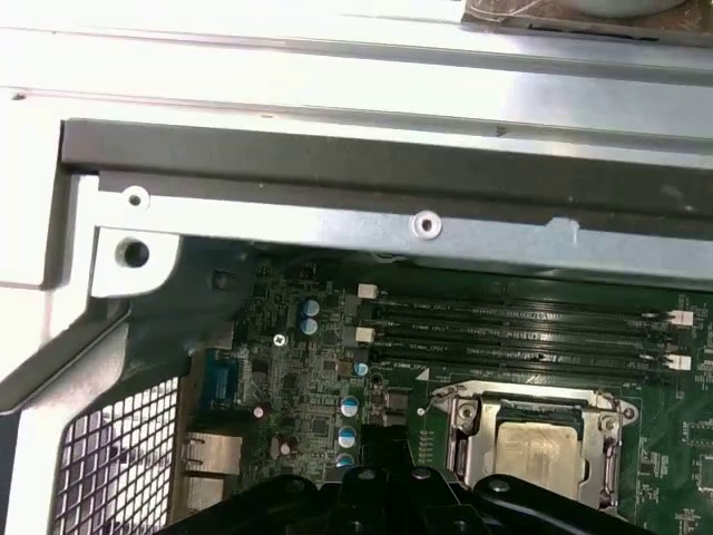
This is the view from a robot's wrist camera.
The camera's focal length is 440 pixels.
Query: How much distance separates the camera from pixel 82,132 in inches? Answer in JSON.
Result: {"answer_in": 3.0}
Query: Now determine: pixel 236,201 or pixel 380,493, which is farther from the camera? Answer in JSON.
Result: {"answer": "pixel 380,493"}
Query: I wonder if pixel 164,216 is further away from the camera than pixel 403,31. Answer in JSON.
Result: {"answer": false}
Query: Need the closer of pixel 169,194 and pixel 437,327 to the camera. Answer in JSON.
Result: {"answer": "pixel 169,194"}
